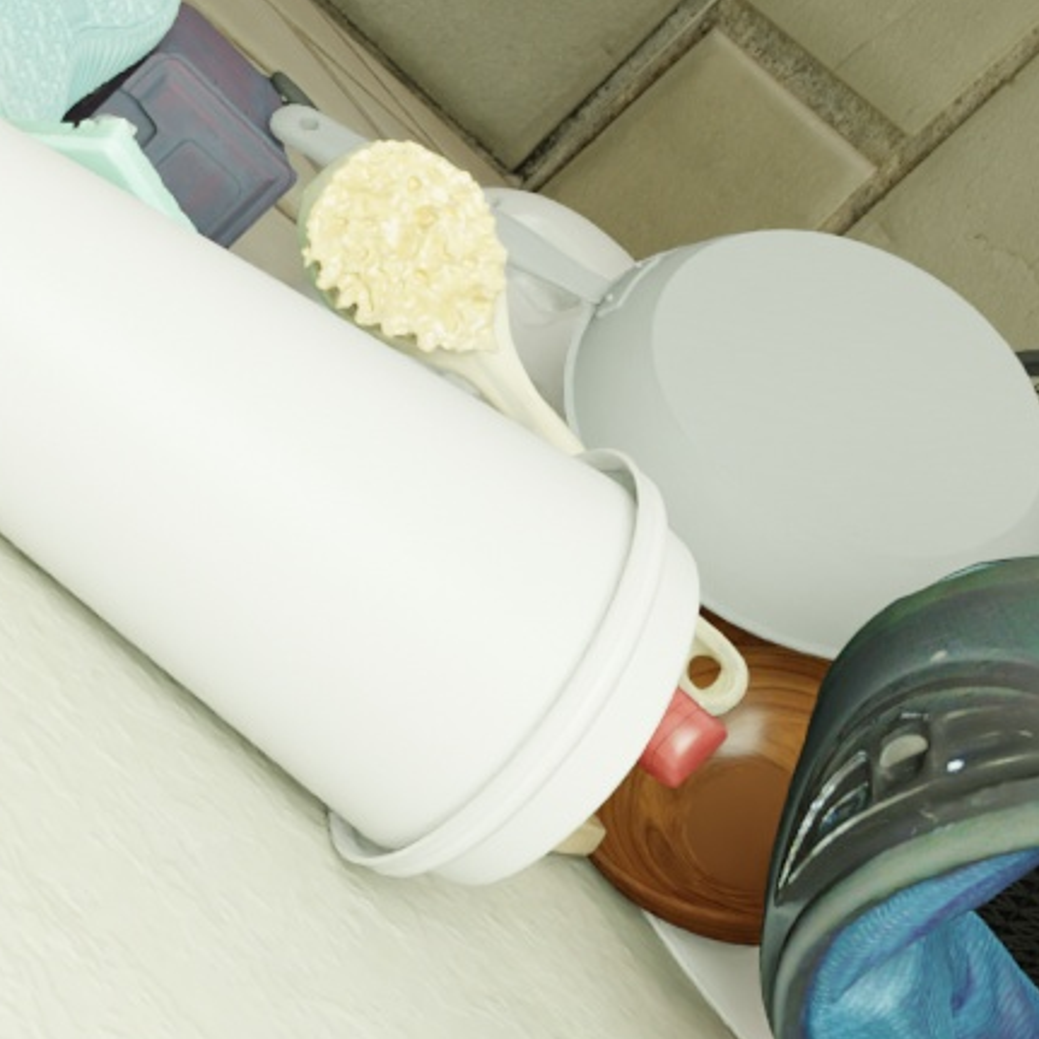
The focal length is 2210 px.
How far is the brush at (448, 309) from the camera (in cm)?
72.9
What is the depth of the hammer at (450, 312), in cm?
73.8
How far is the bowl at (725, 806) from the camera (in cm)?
81.4
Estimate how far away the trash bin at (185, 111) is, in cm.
98.8
